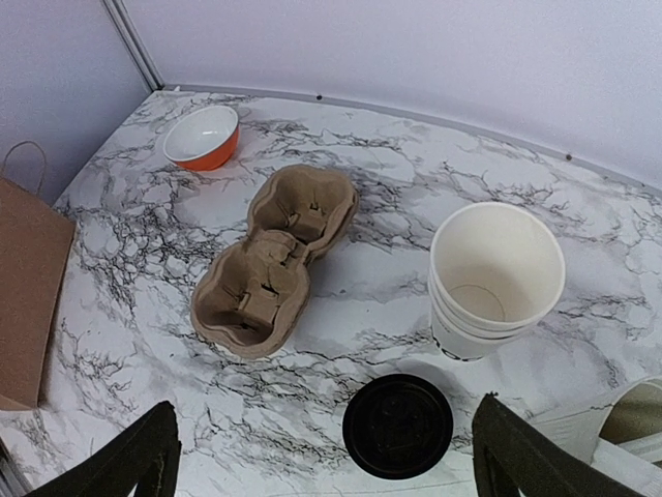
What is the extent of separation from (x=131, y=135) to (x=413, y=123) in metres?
0.53

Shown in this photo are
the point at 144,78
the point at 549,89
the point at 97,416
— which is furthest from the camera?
the point at 144,78

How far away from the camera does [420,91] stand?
486 mm

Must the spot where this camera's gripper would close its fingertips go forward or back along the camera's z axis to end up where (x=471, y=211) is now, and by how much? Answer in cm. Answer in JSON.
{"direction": "forward", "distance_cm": 13.5}

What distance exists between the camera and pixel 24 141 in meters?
0.50

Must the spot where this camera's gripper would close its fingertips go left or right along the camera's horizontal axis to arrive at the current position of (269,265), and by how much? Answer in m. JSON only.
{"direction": "left", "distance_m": 0.052}

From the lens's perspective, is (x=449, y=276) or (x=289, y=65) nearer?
(x=449, y=276)

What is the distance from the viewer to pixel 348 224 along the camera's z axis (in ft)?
1.16

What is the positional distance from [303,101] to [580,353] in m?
0.52

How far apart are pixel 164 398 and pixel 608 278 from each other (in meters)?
0.51

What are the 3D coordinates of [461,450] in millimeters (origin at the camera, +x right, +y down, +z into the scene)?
(122, 179, 260)

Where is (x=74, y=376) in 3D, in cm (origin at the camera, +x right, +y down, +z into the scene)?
(-31.6, 16.7, 35.9)

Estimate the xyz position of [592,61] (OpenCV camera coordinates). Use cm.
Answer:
(32.6, -22.2, 30.5)

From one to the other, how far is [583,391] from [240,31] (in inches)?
27.43

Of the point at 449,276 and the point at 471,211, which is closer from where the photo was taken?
the point at 471,211

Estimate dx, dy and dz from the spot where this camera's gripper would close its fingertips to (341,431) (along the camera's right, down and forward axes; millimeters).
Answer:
(15, 102, 176)

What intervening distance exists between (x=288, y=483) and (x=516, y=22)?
54.8cm

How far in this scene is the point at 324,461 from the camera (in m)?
0.28

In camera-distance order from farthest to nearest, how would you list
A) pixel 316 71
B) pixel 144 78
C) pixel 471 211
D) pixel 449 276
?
pixel 144 78 > pixel 316 71 > pixel 449 276 > pixel 471 211

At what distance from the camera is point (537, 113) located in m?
0.41

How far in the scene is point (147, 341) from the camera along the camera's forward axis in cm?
37.0

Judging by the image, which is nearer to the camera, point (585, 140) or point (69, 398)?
point (69, 398)

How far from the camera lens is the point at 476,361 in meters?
0.30

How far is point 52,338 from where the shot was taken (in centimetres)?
39.6

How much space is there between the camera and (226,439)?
30.0 cm

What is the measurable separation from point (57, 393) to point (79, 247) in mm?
233

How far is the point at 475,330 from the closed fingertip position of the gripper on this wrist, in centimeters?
14.5
